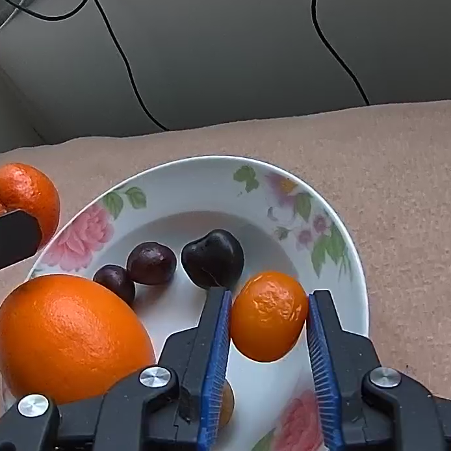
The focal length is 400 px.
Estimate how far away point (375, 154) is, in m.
0.215
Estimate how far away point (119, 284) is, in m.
0.185
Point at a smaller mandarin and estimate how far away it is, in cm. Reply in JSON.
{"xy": [270, 307], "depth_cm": 11.1}
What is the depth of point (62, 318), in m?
0.128
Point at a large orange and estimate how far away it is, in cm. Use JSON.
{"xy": [65, 336], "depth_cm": 12.3}
